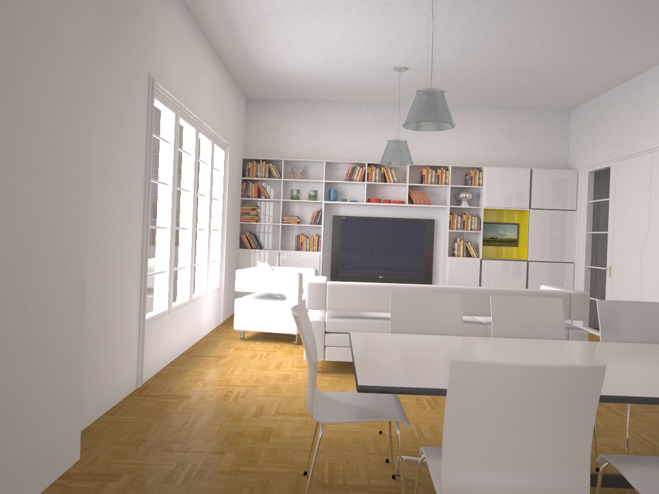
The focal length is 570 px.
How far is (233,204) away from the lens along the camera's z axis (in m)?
8.56

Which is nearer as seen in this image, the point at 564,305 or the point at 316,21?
the point at 564,305

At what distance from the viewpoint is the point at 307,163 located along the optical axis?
30.8 ft

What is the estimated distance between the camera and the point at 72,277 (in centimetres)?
297

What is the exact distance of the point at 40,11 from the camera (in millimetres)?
2563

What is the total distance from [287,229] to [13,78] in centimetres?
707

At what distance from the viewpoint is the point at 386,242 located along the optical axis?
366 inches

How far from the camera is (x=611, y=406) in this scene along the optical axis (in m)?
4.59

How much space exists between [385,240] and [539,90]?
10.6 ft

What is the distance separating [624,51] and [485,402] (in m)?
6.10

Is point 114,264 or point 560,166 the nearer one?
point 114,264

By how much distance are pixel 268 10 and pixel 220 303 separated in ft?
12.9

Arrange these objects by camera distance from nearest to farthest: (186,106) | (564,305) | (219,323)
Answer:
(564,305) → (186,106) → (219,323)

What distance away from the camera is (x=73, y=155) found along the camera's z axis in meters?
2.93

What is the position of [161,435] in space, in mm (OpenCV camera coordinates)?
(-1046, 1249, 3559)

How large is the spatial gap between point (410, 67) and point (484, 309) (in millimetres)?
3588

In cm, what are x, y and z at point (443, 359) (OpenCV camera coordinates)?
(53, 59, 268)

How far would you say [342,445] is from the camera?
3502 millimetres

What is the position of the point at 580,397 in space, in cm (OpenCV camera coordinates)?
(77, 50, 176)

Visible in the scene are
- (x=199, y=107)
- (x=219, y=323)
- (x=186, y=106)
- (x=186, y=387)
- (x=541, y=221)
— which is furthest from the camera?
(x=541, y=221)

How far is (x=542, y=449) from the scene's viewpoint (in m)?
1.79

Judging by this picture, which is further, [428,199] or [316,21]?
[428,199]

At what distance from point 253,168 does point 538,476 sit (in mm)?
7855
